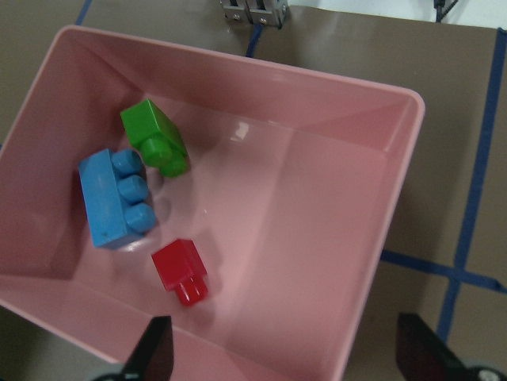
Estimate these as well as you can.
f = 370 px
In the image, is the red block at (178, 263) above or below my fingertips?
above
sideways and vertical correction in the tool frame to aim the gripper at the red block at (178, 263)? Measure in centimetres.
left 8.0 / down 2.5
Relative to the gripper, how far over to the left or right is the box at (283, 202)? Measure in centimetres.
right 1.5
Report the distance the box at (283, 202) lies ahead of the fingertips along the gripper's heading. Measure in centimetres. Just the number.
19.7
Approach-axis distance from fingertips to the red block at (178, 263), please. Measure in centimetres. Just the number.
16.3
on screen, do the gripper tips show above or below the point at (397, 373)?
above
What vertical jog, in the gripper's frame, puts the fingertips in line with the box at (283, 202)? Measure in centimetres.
up 2.5
